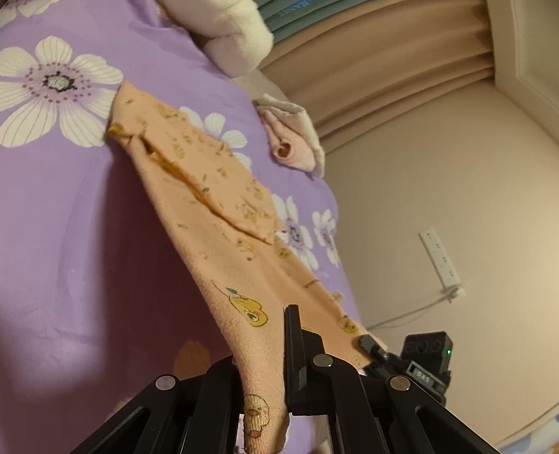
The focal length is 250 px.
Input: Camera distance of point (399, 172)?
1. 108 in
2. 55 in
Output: 2
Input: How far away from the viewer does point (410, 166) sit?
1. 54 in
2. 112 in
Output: 1
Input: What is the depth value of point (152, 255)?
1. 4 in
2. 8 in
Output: 2
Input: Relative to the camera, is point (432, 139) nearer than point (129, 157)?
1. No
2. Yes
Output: 1
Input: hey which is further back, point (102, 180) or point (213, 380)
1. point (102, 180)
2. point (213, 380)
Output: 1
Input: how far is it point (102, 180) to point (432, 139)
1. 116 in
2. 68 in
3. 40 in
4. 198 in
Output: 2
